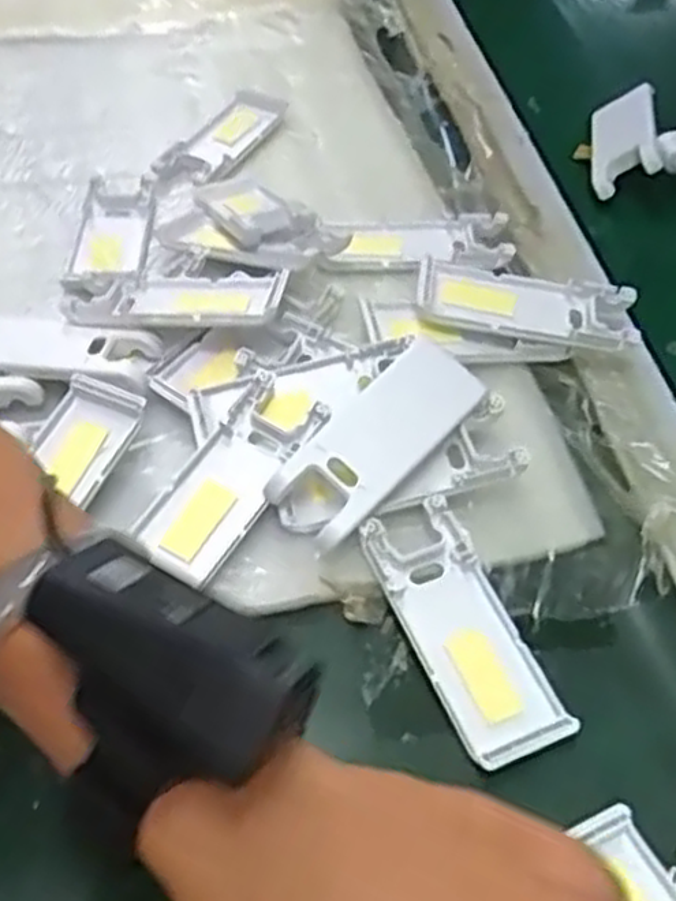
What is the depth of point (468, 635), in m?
0.353
